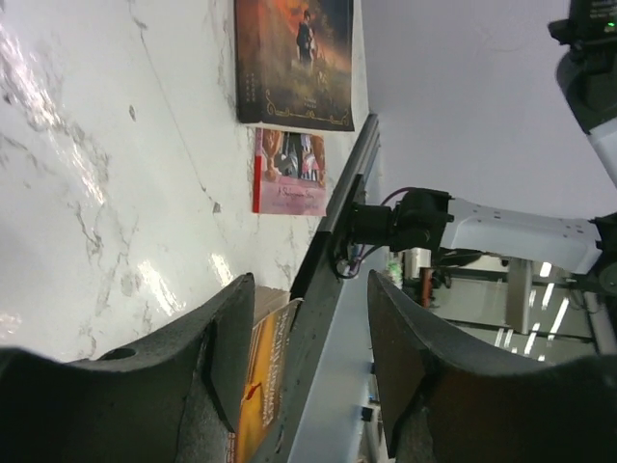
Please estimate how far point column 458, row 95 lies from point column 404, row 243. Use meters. roughly 0.359 meters
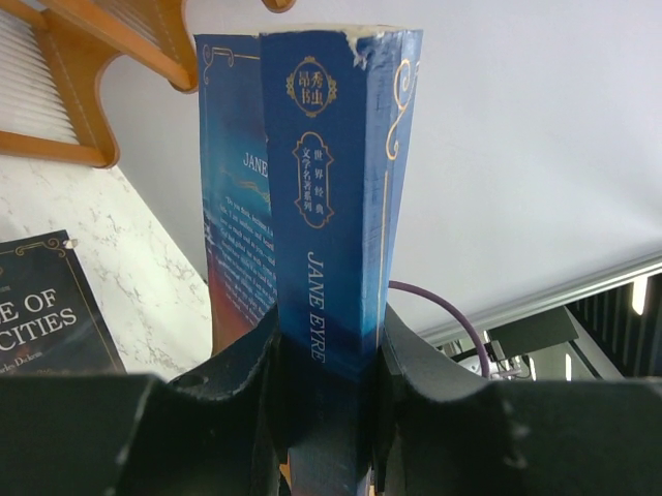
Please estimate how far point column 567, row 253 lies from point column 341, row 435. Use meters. roughly 0.868 meters
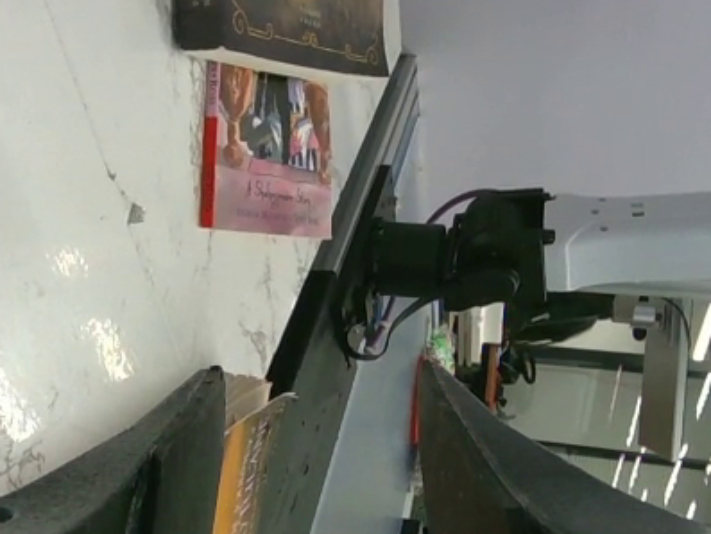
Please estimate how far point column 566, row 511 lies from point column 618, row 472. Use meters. roughly 4.467 meters
